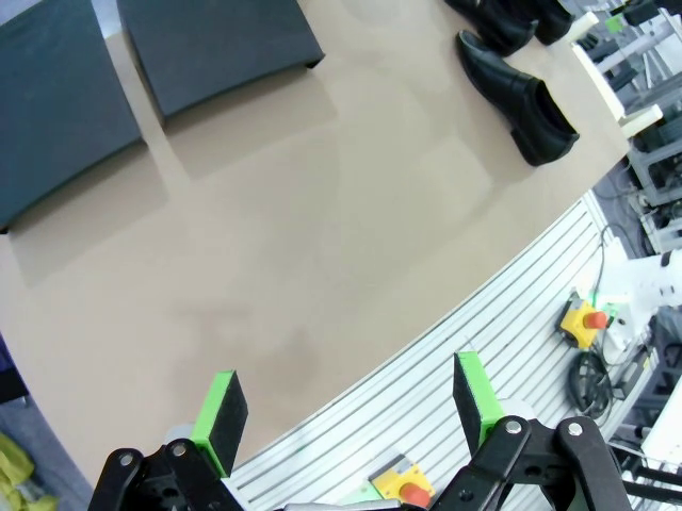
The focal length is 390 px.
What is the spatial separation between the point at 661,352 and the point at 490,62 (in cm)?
240.5

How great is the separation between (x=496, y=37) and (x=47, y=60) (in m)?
0.699

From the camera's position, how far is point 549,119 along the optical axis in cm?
52.0

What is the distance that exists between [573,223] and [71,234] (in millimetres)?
950

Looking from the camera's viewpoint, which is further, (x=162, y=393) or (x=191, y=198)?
(x=191, y=198)

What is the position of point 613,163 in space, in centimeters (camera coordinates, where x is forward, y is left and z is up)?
(67.5, -58.5, 21.5)

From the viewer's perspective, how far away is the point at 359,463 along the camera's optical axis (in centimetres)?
58.0

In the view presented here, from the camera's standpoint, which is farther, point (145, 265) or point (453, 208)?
point (453, 208)

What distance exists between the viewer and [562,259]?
753mm

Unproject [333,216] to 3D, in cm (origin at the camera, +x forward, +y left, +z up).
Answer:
(47.9, 1.3, 5.7)

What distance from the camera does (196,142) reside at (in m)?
0.443

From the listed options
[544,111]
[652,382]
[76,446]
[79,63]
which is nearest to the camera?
[79,63]

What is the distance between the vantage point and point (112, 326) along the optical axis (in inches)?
15.24

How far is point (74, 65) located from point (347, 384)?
0.505 meters

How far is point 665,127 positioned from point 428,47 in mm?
2387

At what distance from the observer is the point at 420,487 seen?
0.538 m

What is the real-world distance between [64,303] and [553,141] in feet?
2.339

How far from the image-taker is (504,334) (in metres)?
0.687

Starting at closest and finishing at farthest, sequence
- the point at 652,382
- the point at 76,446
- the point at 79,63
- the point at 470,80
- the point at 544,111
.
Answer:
the point at 79,63
the point at 76,446
the point at 544,111
the point at 470,80
the point at 652,382

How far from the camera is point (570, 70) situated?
0.682 m

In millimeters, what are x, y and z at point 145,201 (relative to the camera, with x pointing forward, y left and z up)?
(416, 237, 73)

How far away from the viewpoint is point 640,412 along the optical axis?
1653mm

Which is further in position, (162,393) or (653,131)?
(653,131)
